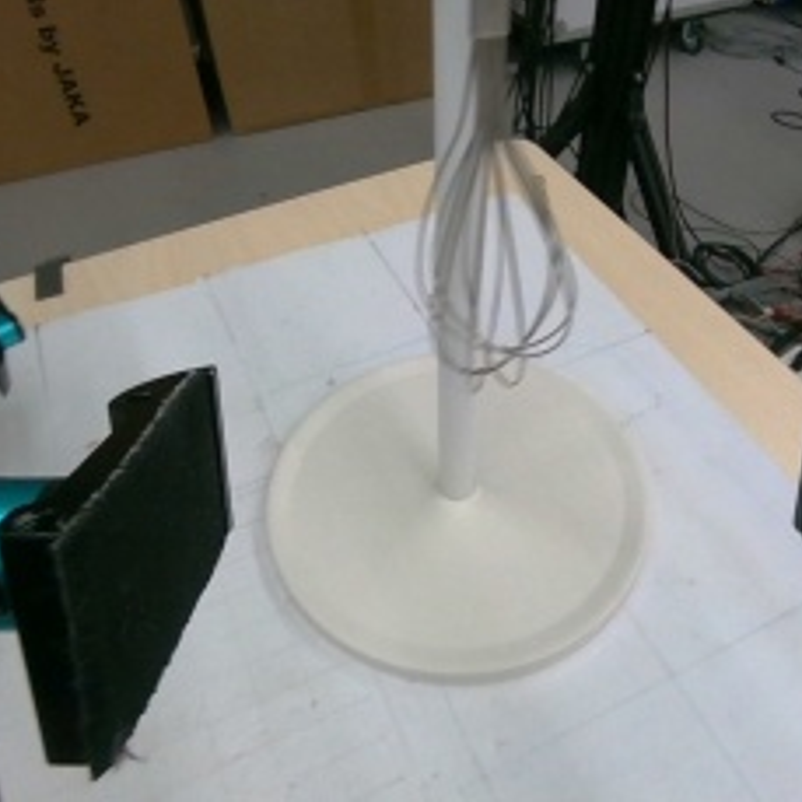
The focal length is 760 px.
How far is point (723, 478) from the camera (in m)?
0.430
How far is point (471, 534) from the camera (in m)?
0.397
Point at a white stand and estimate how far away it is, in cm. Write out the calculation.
Pixel: (467, 586)
Endpoints: (271, 520), (646, 520)
Size in the image = 646 - 271 = 375 px
Actual size ≈ 19.8 cm
Depth = focal length * actual size / size in the image = 760 * 19.8 / 375 = 40.1 cm
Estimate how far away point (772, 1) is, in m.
2.446
